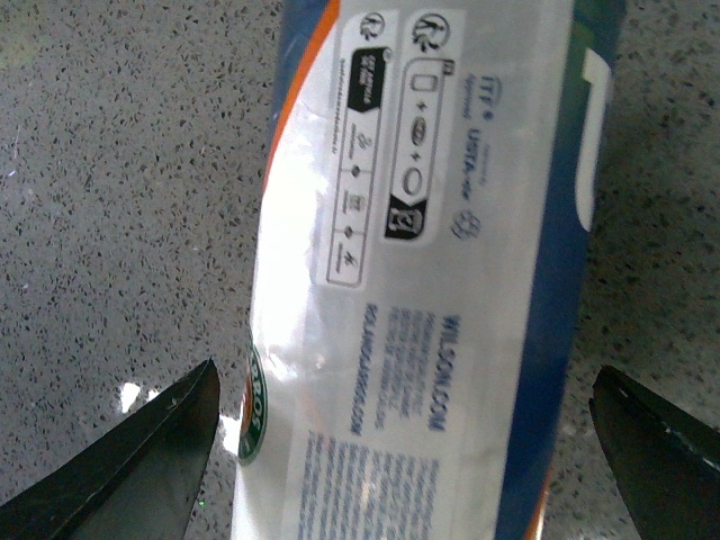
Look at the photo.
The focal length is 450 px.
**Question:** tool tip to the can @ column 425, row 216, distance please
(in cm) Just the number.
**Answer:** 4.3

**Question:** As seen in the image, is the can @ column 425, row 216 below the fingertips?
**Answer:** no

